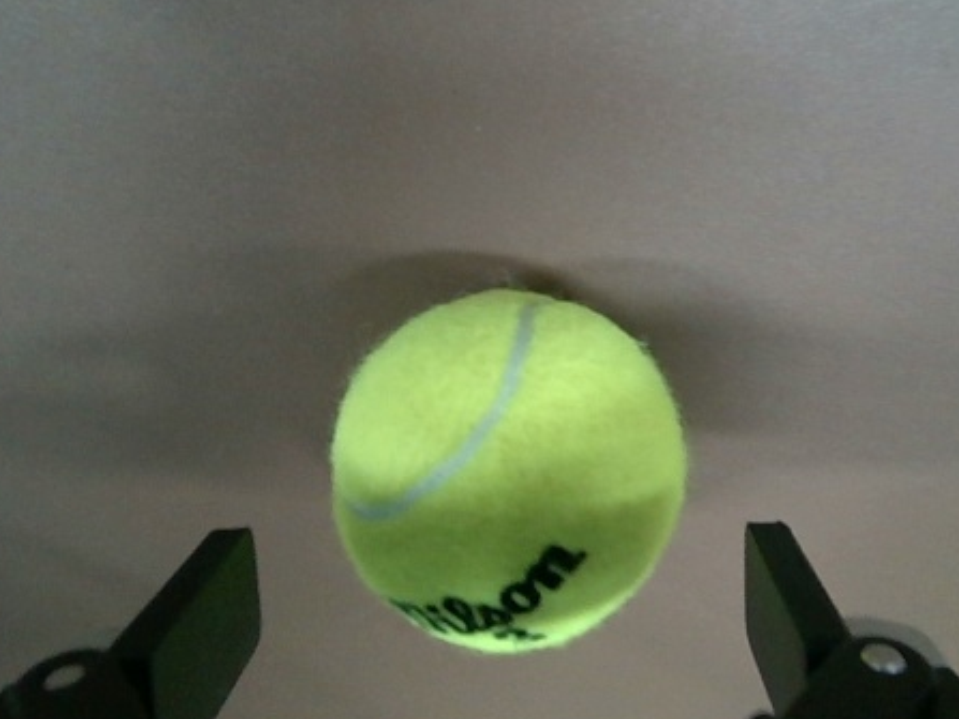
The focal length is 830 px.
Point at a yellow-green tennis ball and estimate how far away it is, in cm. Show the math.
Pixel: (511, 441)
Edge pixels: (509, 290), (509, 651)
Size in the image = 651 - 290 = 361 px
Real size ≈ 6.6 cm
Depth = focal length · real size / size in the image = 830 · 6.6 / 361 = 15.2 cm
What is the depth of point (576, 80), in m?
0.167
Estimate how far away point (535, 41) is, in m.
0.164
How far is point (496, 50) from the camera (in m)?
0.165
